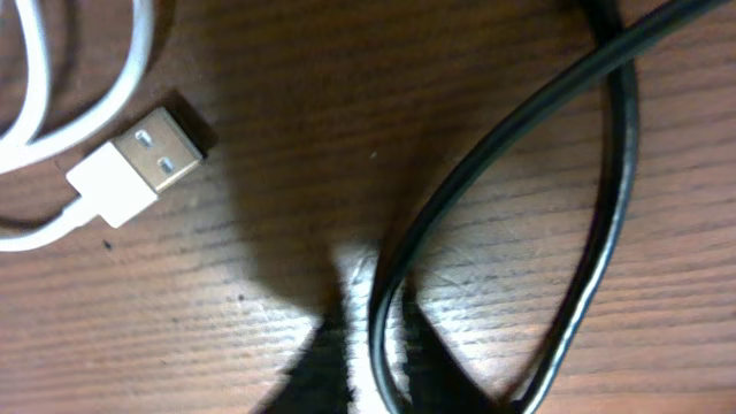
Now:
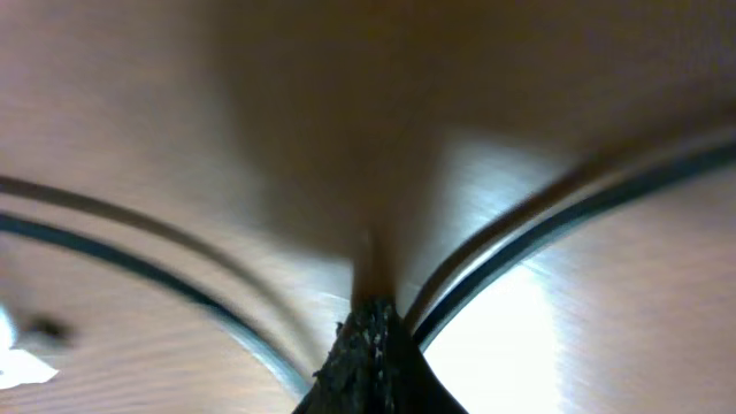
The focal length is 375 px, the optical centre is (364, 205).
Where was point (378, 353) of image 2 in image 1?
on the gripper
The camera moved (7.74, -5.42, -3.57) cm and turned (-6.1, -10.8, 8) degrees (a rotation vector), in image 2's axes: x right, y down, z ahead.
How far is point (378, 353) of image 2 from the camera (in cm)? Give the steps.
Same point in image 1: it moves with the camera, so can't triangulate
Depth ≈ 7.4 cm
